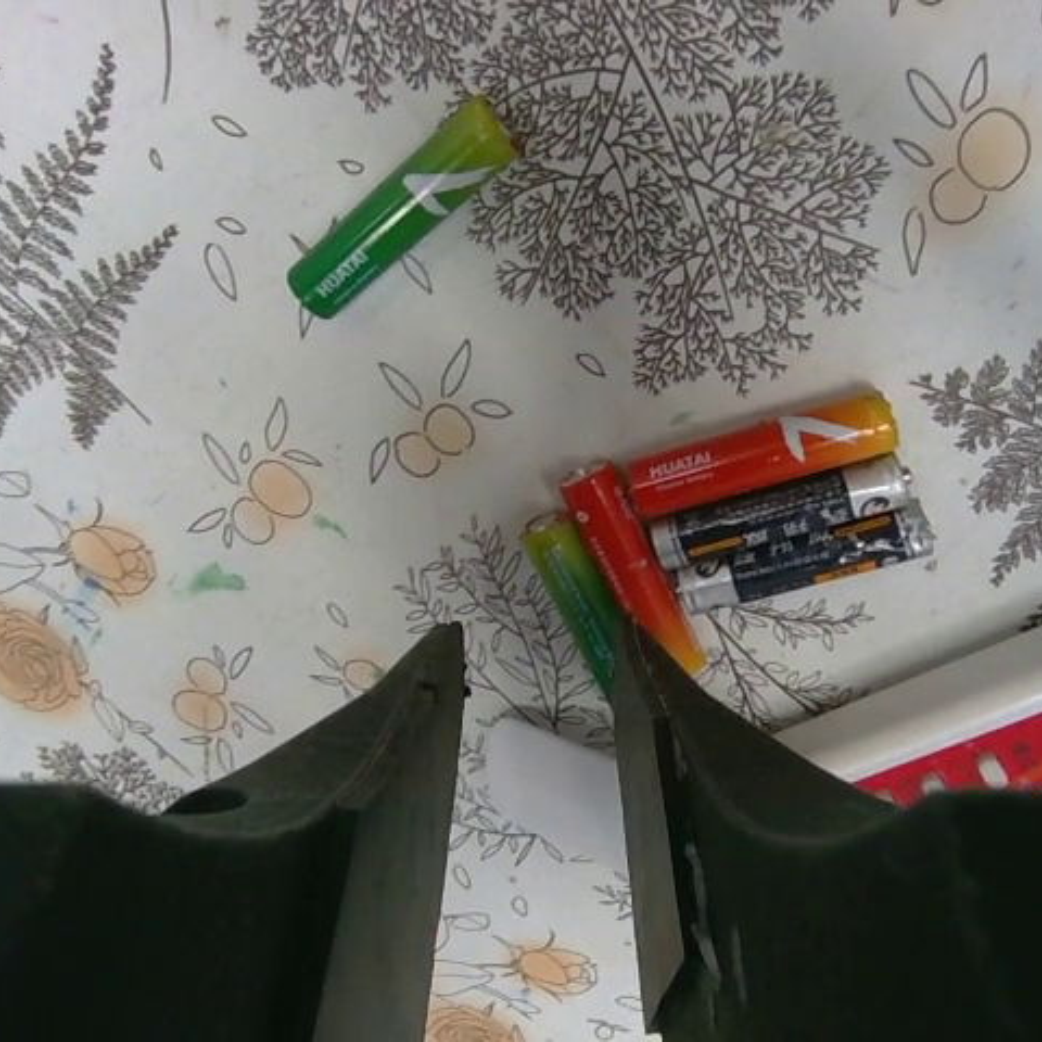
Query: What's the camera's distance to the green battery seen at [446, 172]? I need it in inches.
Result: 5.0 inches
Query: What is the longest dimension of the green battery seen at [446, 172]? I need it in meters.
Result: 0.042 meters
